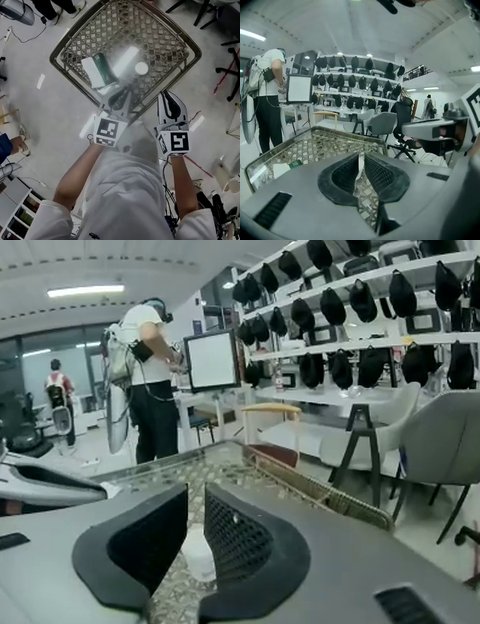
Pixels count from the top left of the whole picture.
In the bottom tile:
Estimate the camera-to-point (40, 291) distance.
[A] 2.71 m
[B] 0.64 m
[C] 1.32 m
[C] 1.32 m
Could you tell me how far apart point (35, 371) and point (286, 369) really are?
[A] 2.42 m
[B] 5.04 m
[B] 5.04 m
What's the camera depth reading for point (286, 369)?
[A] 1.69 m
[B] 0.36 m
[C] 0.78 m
[A] 1.69 m
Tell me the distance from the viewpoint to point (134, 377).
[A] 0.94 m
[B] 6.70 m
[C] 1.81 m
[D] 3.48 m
[A] 0.94 m
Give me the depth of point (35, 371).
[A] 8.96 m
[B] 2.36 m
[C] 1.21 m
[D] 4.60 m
[B] 2.36 m
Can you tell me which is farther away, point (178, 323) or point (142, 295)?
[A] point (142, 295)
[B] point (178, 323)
[B] point (178, 323)
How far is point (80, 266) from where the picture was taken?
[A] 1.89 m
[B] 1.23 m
[B] 1.23 m
